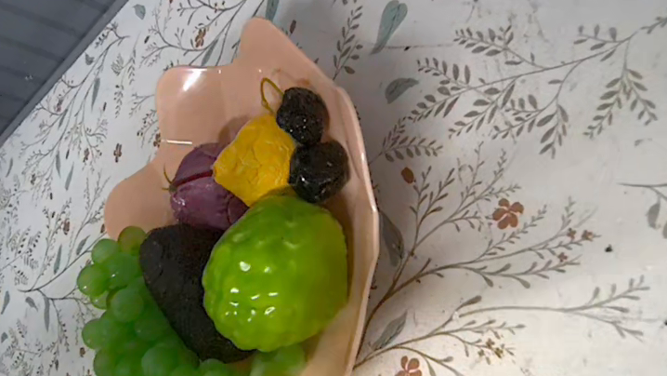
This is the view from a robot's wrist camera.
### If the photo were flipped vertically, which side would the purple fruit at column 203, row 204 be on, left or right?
left

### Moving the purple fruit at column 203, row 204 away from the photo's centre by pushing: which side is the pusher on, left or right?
right

